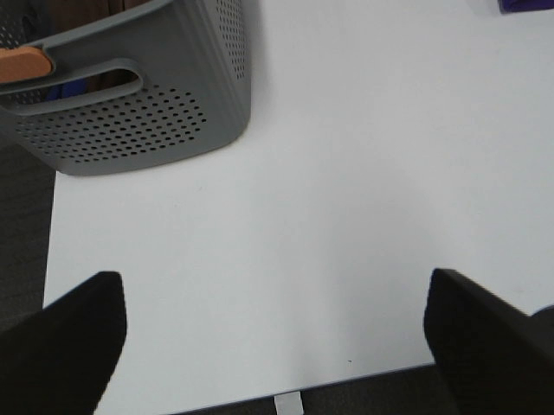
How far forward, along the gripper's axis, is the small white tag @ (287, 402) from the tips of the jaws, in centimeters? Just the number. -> 16.3
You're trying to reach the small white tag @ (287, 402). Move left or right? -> right
